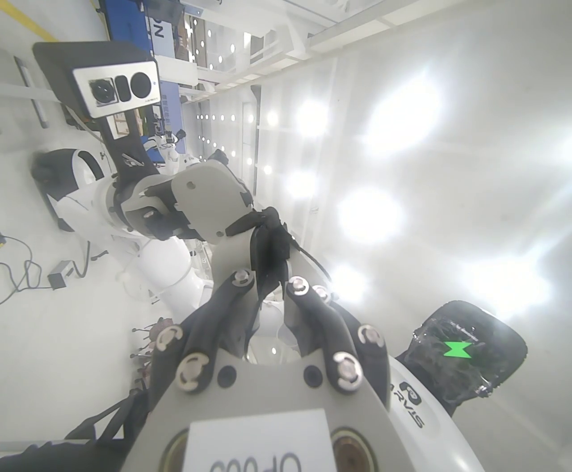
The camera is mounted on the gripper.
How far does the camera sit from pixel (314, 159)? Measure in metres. 5.66 metres
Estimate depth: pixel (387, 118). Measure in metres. 4.27 metres
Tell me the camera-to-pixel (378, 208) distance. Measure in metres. 4.64 metres
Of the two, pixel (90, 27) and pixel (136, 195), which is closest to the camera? pixel (136, 195)
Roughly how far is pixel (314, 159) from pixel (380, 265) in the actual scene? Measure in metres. 3.32 metres
